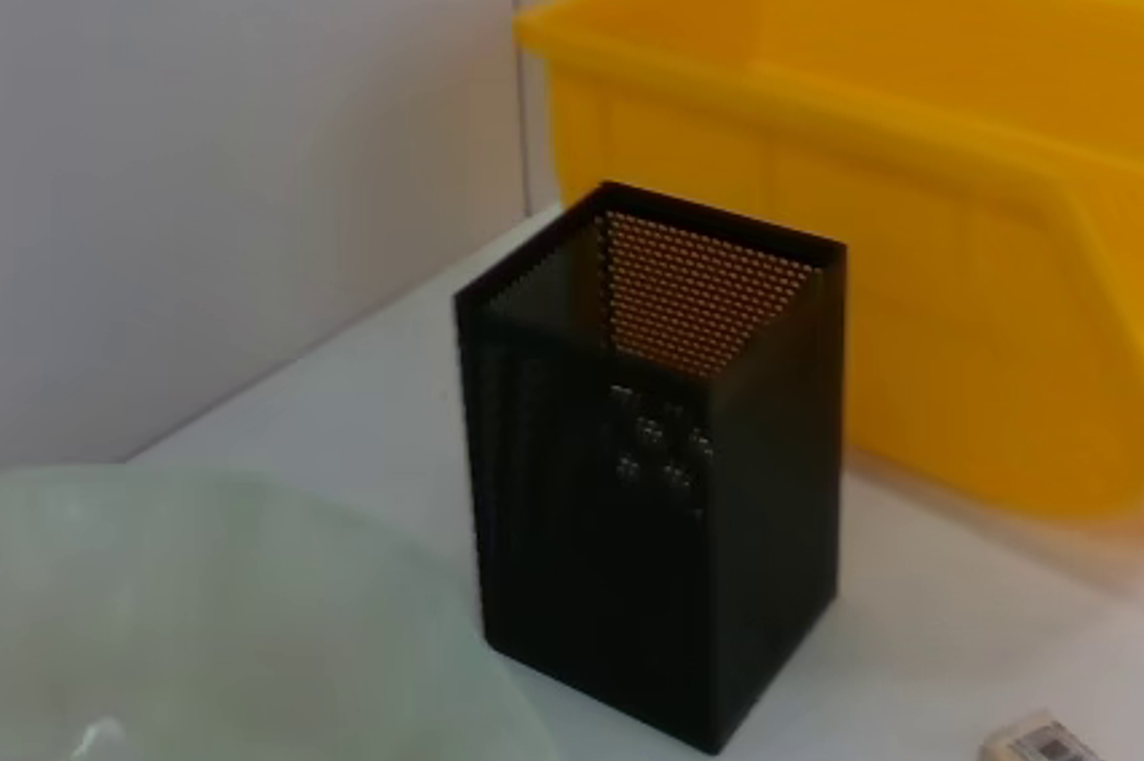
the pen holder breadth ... 9.5 centimetres
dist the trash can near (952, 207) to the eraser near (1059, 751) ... 13.3 centimetres
